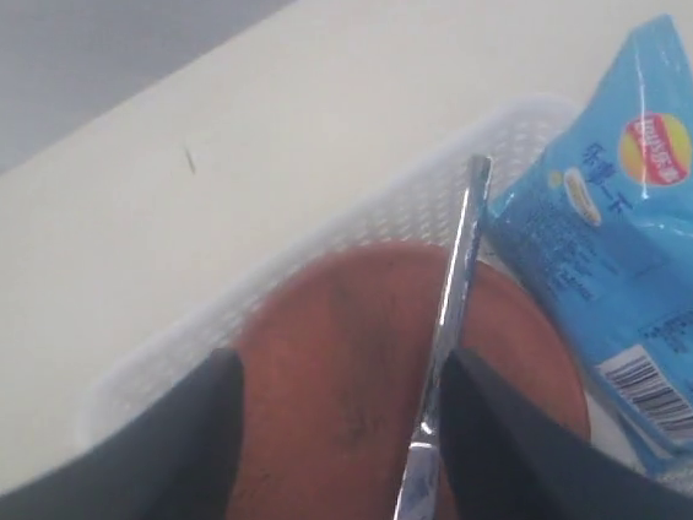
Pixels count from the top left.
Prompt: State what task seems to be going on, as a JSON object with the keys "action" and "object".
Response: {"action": "picking up or placing", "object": "long thin silver utensil"}

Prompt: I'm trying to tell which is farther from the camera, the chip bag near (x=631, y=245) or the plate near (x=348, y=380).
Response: plate

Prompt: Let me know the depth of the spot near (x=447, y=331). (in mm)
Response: 241

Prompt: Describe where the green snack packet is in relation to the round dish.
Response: The snack packet is blue, not green, and it is to the right of the round dish.

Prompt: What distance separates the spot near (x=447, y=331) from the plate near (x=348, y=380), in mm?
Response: 43

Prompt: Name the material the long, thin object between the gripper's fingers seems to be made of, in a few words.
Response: Shiny metal

